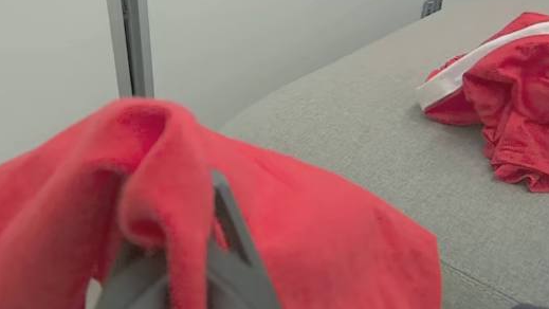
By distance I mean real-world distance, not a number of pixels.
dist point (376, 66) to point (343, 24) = 0.573 meters.
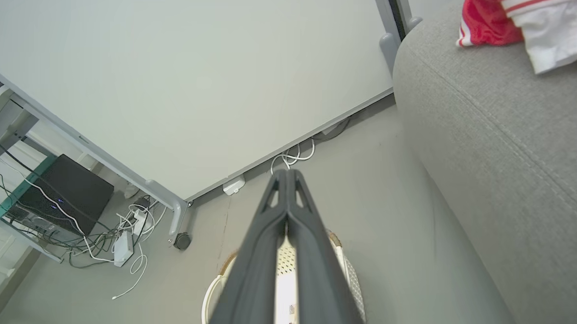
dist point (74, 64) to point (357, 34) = 0.778 meters.
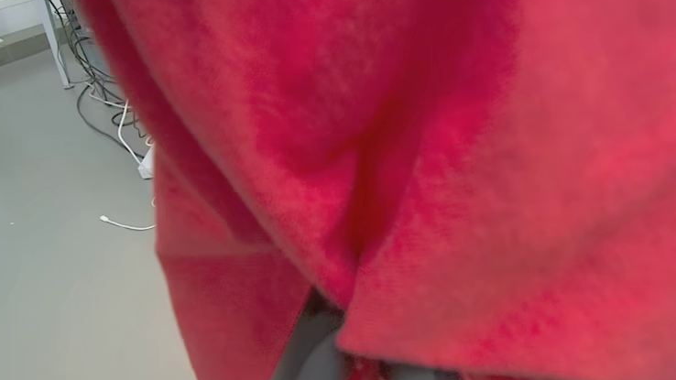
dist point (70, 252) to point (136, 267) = 0.184 meters.
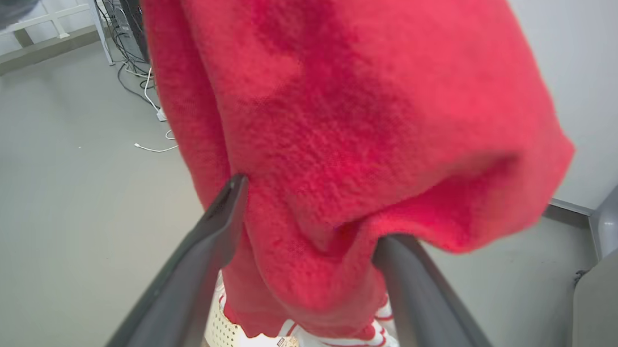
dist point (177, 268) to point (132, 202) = 0.898 meters.
